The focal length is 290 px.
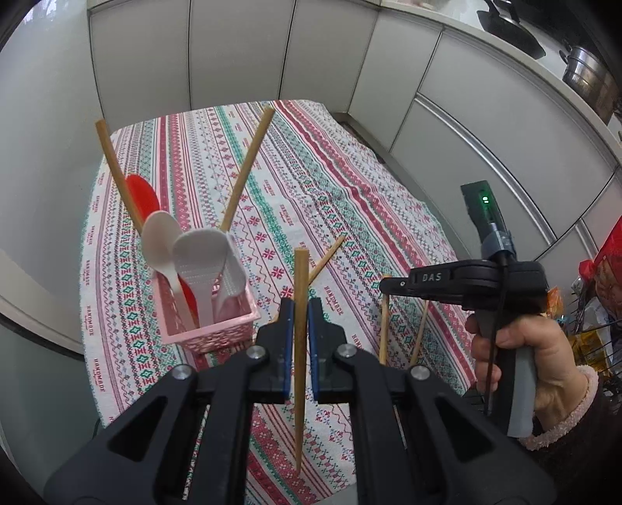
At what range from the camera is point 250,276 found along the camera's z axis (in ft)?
1.035

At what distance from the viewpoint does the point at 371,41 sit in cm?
88.6

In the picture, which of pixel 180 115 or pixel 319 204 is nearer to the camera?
pixel 319 204

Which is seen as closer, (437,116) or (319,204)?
(319,204)

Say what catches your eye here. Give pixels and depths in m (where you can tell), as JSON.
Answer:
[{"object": "wooden chopstick", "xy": [299, 349]}, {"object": "striped patterned cloth", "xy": [311, 186], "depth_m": 0.443}, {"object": "red spoon", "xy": [143, 195], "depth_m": 0.146}, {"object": "pink basket", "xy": [217, 331], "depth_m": 0.172}]

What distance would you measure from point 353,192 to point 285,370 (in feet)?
1.367

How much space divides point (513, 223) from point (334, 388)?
88.3cm

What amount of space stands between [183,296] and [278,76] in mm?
1086

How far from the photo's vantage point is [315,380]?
0.220 feet

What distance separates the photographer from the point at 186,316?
0.626 feet

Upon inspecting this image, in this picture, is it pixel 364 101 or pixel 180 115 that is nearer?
pixel 180 115

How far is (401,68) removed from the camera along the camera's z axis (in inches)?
32.28

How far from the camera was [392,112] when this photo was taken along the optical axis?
0.977 m

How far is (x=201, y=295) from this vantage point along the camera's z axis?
0.192m

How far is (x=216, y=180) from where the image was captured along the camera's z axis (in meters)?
0.410

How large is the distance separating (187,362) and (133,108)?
97.2cm

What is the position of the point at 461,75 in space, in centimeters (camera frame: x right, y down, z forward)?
(56.5, -62.5, 59.1)

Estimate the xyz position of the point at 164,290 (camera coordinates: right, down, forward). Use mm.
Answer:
(-109, 32, 174)
